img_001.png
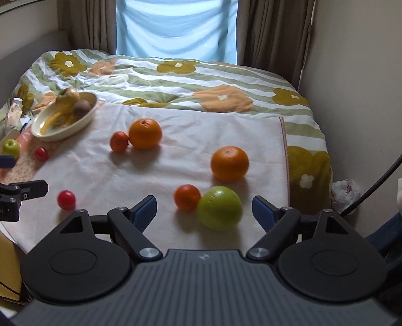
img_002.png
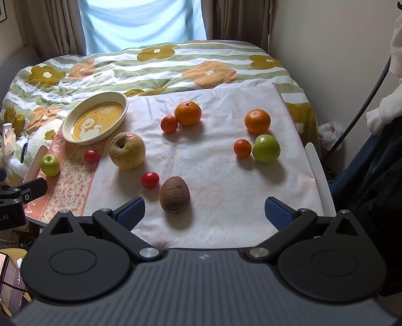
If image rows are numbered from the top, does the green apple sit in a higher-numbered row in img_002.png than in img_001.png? no
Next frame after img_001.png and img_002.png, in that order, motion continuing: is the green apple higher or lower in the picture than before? higher
